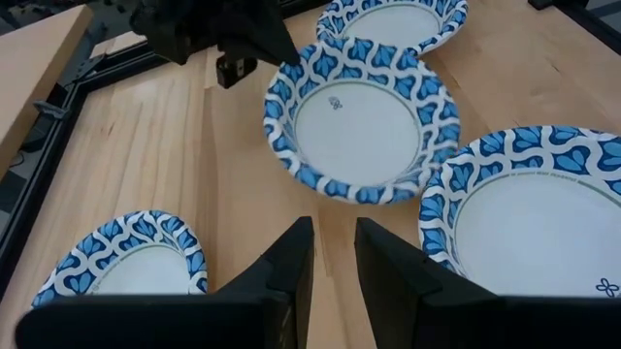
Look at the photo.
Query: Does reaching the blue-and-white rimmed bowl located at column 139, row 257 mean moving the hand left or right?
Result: left
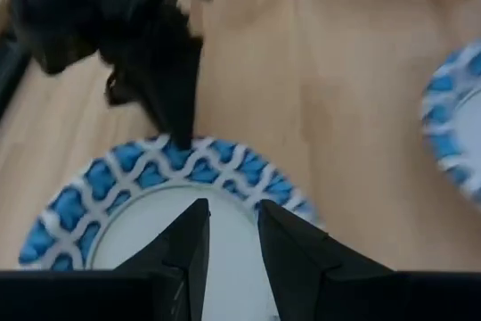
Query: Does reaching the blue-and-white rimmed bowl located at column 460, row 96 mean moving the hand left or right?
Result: right
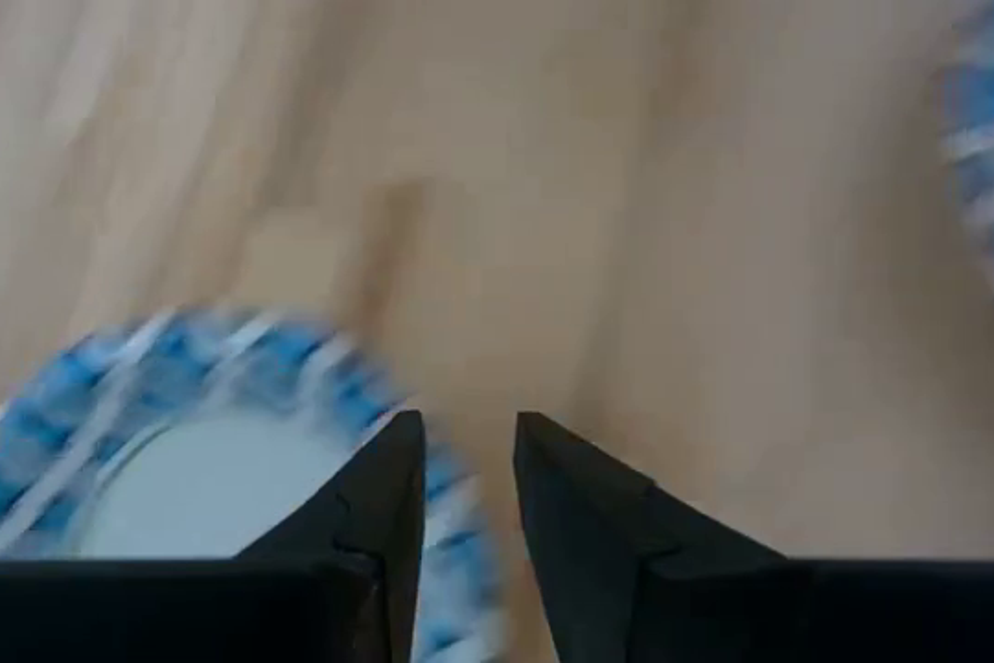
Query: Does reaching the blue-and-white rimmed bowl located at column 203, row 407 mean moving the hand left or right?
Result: left
